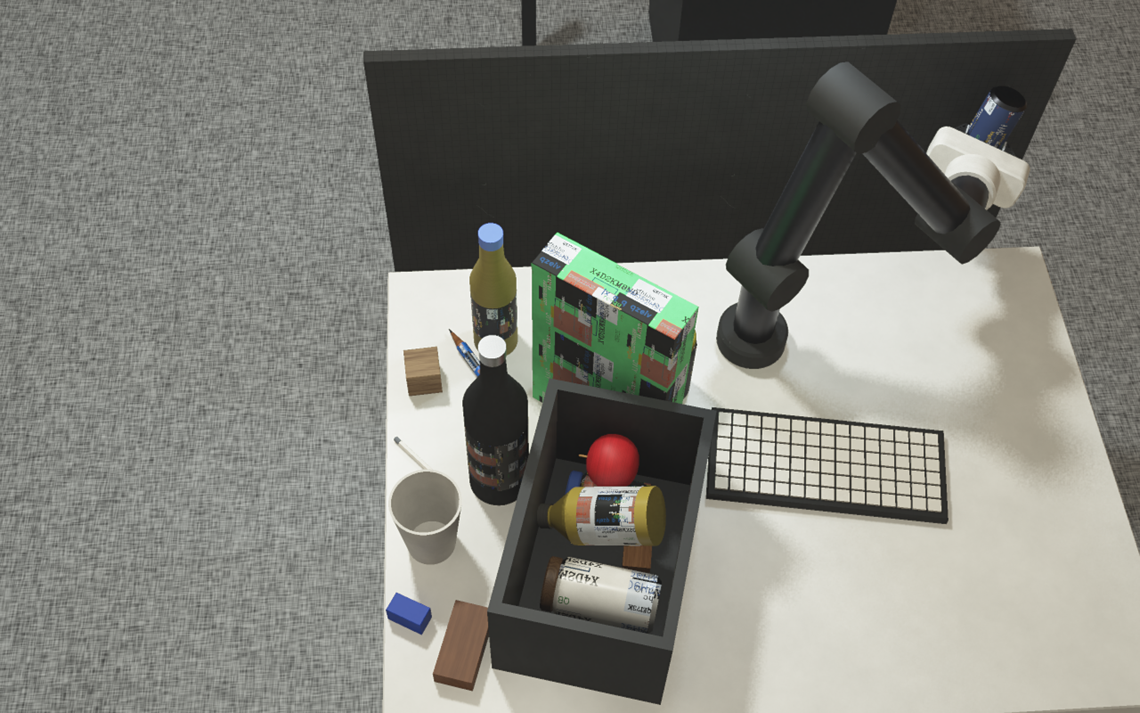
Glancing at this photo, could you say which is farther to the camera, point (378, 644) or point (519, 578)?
point (378, 644)

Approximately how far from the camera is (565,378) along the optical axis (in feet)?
5.482

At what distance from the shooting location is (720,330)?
178.8cm

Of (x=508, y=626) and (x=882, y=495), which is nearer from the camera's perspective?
(x=508, y=626)

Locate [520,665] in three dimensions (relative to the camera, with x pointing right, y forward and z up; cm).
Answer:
(-5.7, 152.8, -35.3)

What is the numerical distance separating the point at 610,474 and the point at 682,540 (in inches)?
5.74

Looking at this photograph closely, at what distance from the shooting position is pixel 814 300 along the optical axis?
6.094 ft

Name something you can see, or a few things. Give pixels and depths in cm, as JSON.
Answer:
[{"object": "keyboard", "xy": [827, 465], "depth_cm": 169.5}, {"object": "pencil", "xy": [411, 454], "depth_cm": 170.4}]

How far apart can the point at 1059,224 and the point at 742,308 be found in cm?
140.8

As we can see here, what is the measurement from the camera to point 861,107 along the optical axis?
4.843 ft

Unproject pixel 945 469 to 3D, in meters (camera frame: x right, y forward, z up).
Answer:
(0.478, 1.700, -0.143)

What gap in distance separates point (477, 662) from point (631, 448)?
0.305m

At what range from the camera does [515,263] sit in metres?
2.127

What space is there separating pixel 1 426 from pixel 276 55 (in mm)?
1072

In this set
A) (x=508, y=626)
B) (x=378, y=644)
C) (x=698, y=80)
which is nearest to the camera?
(x=508, y=626)

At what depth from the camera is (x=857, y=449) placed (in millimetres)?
1708

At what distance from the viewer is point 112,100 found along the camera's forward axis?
2.999m

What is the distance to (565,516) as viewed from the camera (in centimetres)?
155.4
